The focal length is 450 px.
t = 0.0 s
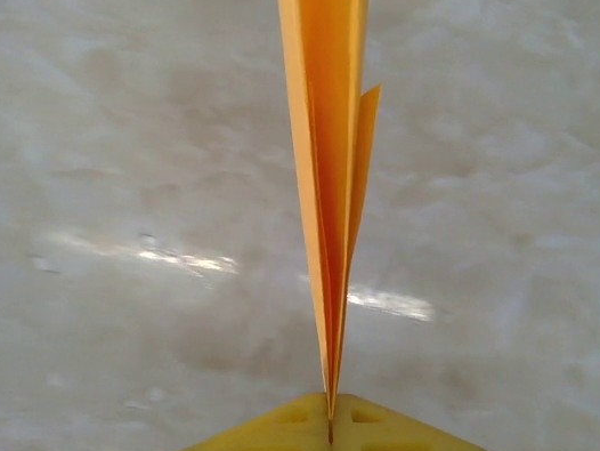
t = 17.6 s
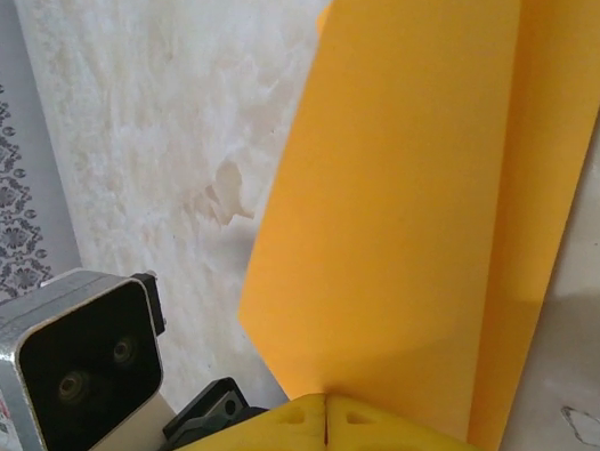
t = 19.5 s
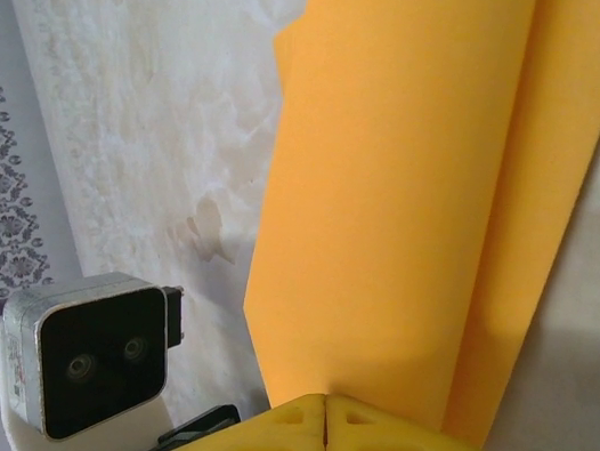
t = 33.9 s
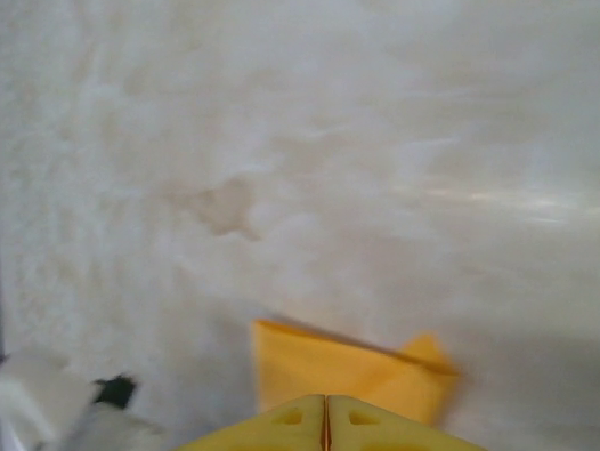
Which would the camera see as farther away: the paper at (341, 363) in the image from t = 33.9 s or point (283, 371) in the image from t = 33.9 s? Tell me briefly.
Farther: point (283, 371) in the image from t = 33.9 s
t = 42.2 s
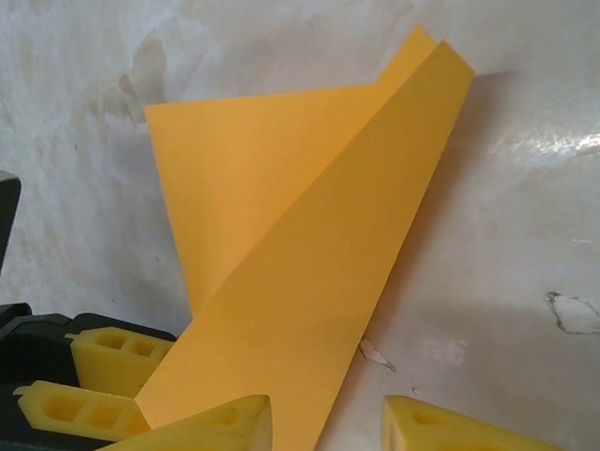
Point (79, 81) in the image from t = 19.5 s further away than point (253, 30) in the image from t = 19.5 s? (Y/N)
Y
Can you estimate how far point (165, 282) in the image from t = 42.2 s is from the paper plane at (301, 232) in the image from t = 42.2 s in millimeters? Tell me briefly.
About 115 mm, straight-line.
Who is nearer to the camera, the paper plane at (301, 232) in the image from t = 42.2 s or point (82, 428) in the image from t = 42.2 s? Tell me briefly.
The paper plane at (301, 232) in the image from t = 42.2 s is closer.
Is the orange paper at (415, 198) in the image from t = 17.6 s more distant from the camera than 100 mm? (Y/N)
N
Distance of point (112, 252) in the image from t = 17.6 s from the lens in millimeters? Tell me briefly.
It's about 444 mm away.
